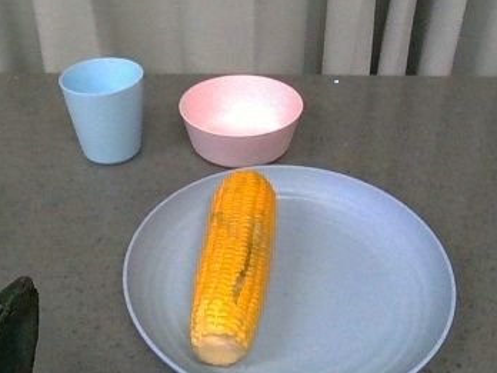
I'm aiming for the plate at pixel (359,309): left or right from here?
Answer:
Right
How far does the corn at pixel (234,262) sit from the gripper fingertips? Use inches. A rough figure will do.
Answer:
About 11 inches
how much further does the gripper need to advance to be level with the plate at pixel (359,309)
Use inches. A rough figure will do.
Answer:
About 8 inches
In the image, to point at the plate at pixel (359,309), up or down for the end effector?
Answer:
Down
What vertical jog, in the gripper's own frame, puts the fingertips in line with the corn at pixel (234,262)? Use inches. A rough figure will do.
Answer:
7 inches down
